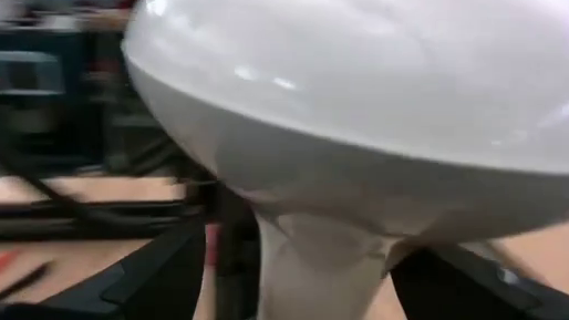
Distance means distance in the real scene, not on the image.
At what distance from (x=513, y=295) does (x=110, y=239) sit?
0.502 meters

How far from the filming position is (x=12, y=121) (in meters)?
2.058

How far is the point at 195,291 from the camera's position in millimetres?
92

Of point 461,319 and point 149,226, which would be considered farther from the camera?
point 149,226

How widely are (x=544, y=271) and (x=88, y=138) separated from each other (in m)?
2.323

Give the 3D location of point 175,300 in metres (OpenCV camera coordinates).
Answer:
(-0.024, 0.031, 0.077)

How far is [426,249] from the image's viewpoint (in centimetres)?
8.9

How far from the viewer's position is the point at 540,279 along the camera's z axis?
49.7 cm

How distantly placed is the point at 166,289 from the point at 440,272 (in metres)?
0.059

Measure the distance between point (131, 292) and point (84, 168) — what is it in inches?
95.85

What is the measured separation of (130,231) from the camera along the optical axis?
1.561 ft

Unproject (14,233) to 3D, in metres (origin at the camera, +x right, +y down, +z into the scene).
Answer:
(-0.357, 0.097, 0.447)

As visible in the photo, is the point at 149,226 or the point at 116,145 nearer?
the point at 149,226

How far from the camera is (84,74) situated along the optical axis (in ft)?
6.828

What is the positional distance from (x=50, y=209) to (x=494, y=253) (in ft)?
2.158

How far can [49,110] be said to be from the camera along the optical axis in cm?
208.2

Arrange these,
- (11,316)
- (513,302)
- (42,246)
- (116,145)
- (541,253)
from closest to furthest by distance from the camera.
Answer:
1. (11,316)
2. (513,302)
3. (42,246)
4. (541,253)
5. (116,145)

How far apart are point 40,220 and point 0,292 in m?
0.122

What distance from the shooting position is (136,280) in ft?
0.208

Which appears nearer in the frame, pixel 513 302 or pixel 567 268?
pixel 513 302

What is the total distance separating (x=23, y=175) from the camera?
41.9 cm

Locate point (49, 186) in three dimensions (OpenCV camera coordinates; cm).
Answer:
(-30.1, 3.4, 43.6)

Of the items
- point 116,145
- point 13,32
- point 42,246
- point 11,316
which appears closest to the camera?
point 11,316
